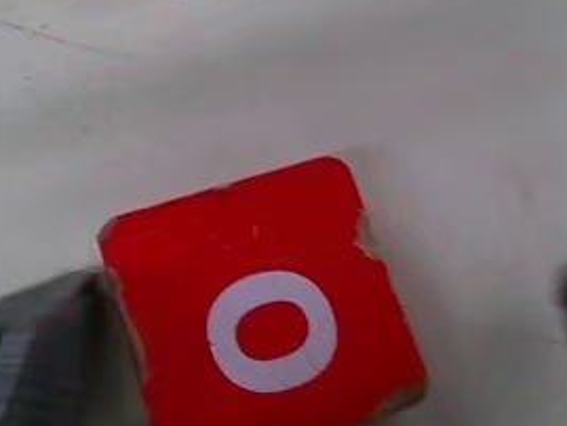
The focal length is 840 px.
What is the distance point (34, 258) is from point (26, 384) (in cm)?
3.2

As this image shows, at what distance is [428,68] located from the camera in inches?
4.66

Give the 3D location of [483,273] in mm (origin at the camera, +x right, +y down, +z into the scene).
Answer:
(26, 8, 109)

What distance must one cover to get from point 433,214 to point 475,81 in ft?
0.069

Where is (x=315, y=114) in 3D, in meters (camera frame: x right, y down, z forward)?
(0.004, -0.013, 0.115)

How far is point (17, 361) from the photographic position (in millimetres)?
77

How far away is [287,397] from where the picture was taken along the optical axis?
91 millimetres

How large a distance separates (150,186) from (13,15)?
3.1cm

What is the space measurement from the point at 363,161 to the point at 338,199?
1.6 cm

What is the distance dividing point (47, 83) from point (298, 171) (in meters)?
0.038

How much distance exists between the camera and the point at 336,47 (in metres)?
0.118

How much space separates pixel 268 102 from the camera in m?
0.115

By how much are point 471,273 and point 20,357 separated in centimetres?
5.9

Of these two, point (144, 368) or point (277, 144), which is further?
point (277, 144)

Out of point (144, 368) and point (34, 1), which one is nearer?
point (144, 368)

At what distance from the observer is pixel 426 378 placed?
94 mm

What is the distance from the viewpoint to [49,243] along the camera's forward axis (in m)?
0.107

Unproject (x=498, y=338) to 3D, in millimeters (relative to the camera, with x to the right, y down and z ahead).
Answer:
(27, 16, 106)

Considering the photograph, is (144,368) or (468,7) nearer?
(144,368)

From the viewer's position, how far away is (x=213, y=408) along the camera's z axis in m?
0.090

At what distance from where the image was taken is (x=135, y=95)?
0.374 feet
